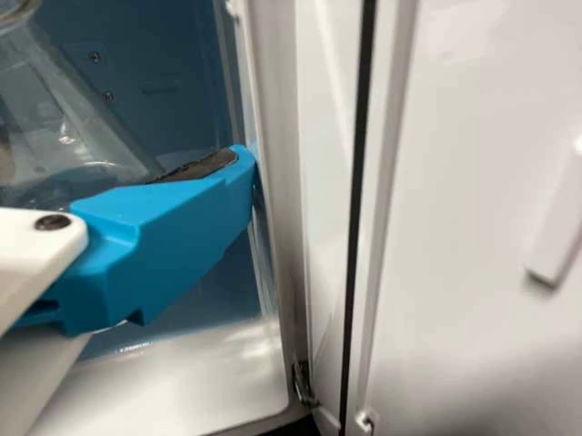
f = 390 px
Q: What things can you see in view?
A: I can see a gripper finger, a clear glass flask, the inside of a cabinet and a white door with a handle.
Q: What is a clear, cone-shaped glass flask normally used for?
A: It is normally used for holding and mixing liquids in a lab.
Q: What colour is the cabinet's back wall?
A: Dark blue.
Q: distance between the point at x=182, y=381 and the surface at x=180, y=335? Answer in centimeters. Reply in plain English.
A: Straight line: 3.5 cm.
